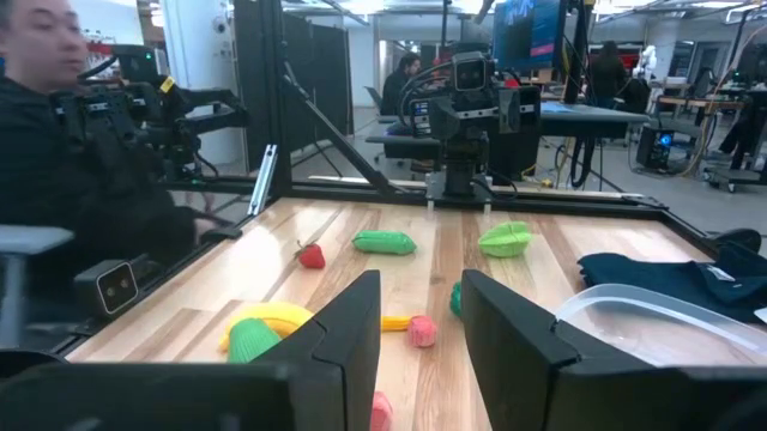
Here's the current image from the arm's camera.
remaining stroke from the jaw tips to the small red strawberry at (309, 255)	0.36 metres
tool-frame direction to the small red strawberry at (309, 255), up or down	down
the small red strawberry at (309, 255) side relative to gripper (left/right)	left
